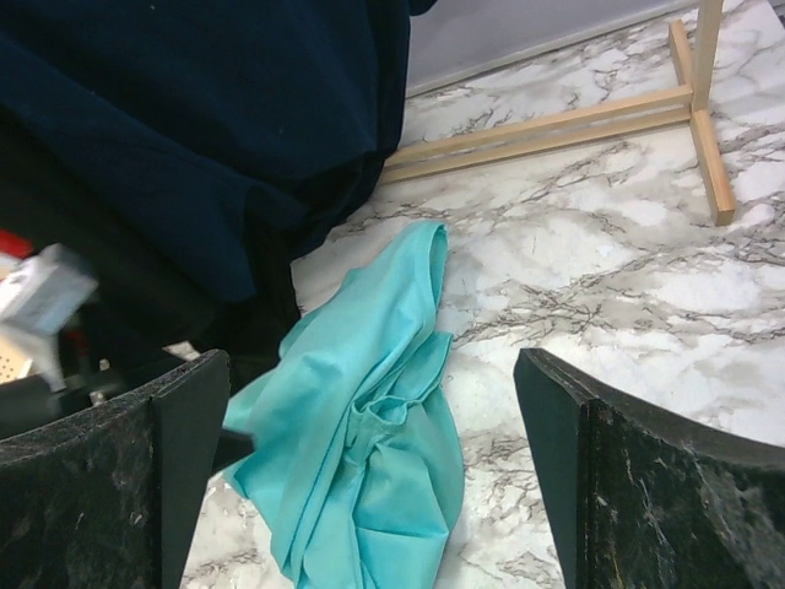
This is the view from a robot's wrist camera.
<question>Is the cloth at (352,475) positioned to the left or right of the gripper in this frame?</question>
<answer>left</answer>
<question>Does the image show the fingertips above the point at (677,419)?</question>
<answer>yes</answer>
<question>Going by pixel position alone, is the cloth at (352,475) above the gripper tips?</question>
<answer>no</answer>
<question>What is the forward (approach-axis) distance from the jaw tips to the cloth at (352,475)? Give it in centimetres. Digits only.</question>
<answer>7</answer>
